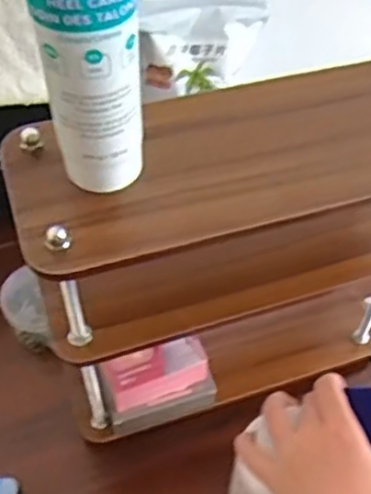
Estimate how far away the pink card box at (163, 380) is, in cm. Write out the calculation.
Opposite edges: (104, 402), (210, 370)
Actual size ≈ 9.3 cm
Size in pixels = √((210 − 104)² + (402 − 370)²) = 111 px
Focal length ≈ 690 px
Distance = focal length × actual size / size in pixels = 690 × 9.3 / 111 = 57.8 cm
